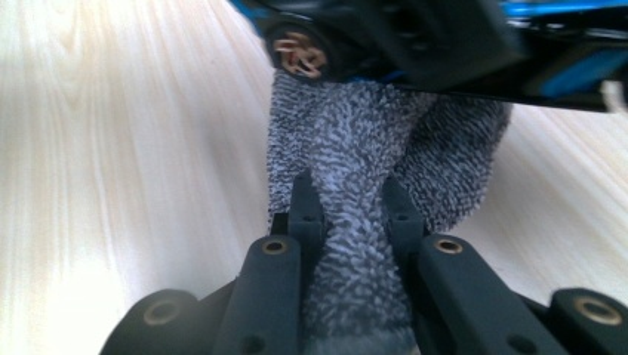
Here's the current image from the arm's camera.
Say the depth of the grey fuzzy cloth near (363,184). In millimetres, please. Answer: 84 mm
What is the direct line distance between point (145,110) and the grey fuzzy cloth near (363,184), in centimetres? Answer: 18.7 cm
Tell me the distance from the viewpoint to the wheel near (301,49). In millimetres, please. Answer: 98 mm
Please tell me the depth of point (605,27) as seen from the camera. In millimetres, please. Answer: 63 mm
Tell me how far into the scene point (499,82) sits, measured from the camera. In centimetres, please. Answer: 7.9 cm
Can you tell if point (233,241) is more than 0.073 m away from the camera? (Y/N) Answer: Y
